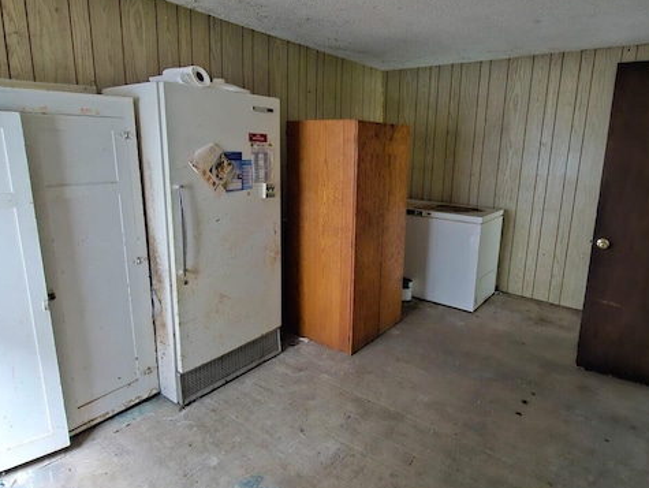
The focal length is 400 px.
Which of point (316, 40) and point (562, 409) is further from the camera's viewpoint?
point (316, 40)

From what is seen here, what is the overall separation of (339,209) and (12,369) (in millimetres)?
1902

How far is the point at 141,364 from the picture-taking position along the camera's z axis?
7.74 ft

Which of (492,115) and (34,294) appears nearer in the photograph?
(34,294)

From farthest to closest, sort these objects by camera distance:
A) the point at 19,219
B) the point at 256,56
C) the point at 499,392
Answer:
the point at 256,56
the point at 499,392
the point at 19,219

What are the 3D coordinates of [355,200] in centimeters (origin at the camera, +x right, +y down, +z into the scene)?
(22, -30, 267)

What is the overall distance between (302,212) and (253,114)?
86 cm

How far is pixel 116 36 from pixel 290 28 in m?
1.20

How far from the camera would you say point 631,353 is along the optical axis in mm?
2562

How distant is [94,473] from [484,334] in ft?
8.84

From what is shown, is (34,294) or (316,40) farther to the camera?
(316,40)

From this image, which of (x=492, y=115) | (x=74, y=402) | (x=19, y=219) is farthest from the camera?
(x=492, y=115)

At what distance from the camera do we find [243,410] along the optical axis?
236 centimetres

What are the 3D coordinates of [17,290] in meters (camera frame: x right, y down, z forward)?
(-1.34, 0.20, 1.82)

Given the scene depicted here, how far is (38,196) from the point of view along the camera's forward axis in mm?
1840

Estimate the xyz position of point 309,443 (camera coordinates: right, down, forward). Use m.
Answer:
(-0.07, 1.01, 2.09)

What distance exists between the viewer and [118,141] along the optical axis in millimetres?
2038

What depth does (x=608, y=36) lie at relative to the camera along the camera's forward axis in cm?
275

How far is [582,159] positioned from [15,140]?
3.91m

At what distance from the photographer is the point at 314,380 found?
2.64 metres

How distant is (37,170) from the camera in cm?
182

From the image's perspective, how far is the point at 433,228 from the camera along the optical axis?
144 inches

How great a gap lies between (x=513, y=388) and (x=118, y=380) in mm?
2332
